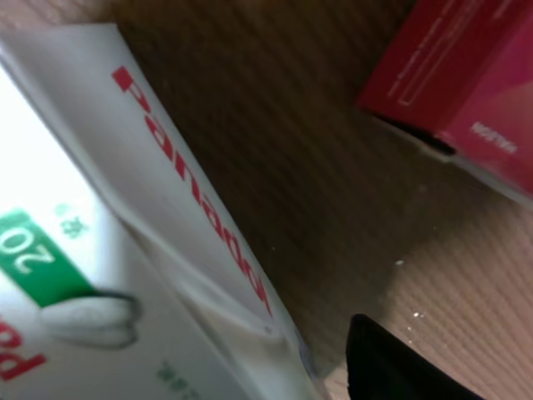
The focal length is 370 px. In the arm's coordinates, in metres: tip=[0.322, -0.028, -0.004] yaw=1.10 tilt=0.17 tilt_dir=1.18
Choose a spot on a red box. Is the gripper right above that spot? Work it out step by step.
Red box: at (478, 85)
Going straight down, the gripper lands at: (222, 311)
Gap right in the image ≈ 0.036 m
Gap up in the image ≈ 0.064 m
Image right, in the arm's axes = (cos(yaw), sin(yaw)) = (cos(1.10), sin(1.10)) = (0.454, 0.891)
Image up, in the arm's axes = (-sin(yaw), cos(yaw)) = (-0.891, 0.454)
Move = gap right × image right + gap up × image up = 0.036 × (0.454, 0.891) + 0.064 × (-0.891, 0.454) = (-0.041, 0.061) m
Target = tip + move = (0.322, -0.028) + (-0.041, 0.061) = (0.281, 0.033) m
Length of the move = √((-0.041)² + 0.061²) = 0.073 m
Lined up (within 0.02 m)? 0.073 ≥ 0.02, so no
